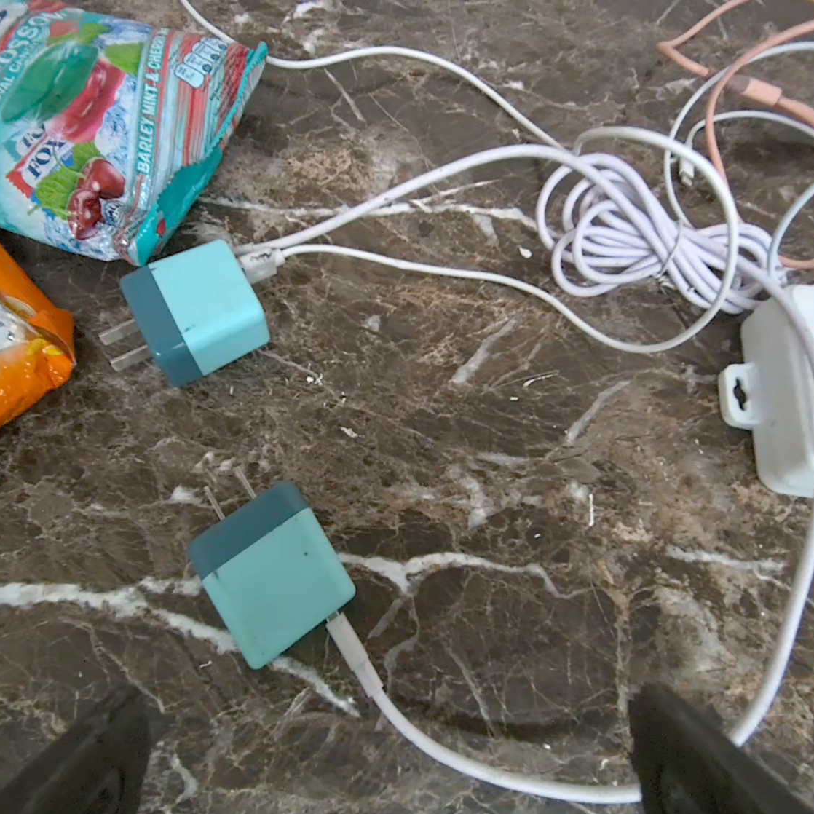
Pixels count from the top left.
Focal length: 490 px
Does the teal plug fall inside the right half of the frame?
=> No.
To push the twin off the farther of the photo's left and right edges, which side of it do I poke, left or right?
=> Left.
